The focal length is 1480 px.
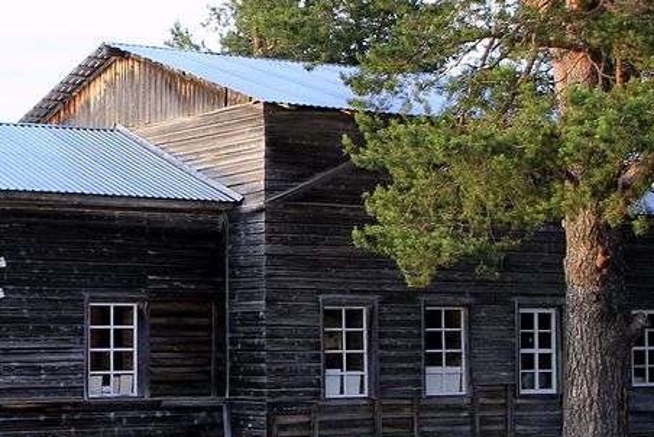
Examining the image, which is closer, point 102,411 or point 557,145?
point 557,145

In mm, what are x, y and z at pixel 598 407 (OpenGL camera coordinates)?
(3137, -2202, -17592)

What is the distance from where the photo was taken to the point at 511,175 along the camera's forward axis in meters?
15.0

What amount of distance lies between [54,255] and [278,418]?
12.1 feet

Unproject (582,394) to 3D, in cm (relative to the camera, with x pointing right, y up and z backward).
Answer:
(296, -205, -1759)

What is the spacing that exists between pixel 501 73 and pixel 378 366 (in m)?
6.30

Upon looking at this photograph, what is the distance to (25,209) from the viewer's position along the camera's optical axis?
1835 cm

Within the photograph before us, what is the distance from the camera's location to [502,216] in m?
15.6

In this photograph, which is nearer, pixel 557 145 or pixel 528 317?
pixel 557 145

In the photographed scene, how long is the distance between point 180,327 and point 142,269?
956 millimetres

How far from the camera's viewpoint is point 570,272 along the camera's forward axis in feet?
58.4

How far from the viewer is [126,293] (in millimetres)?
19176

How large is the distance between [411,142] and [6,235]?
5.78 metres

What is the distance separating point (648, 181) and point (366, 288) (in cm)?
571

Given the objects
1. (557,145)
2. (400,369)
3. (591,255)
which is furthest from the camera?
(400,369)

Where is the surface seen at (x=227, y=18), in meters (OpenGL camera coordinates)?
(-2.58, 5.19, -38.48)

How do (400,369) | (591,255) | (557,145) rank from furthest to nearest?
1. (400,369)
2. (591,255)
3. (557,145)

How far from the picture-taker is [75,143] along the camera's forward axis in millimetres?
21367

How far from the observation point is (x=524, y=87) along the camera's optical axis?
15403 mm

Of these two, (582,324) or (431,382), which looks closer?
(582,324)

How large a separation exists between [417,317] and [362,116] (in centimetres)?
563

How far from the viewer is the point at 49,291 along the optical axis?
1855 cm

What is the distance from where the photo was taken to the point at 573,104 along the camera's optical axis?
46.9 feet
